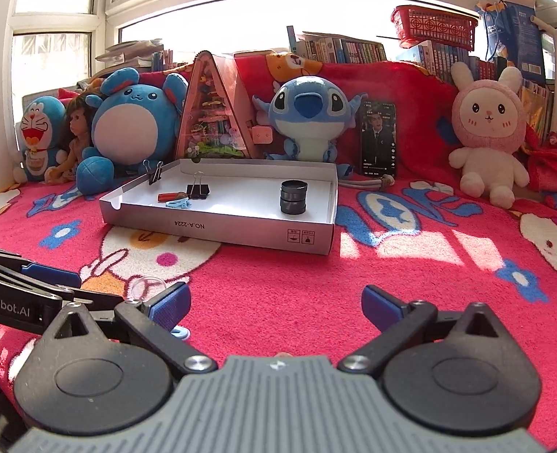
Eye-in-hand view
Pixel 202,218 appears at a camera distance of 274mm.
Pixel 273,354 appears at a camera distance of 166mm.
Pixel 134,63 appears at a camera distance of 506mm.
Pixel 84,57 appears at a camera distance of 662mm.
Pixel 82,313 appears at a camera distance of 68mm.
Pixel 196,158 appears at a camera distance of 493mm.
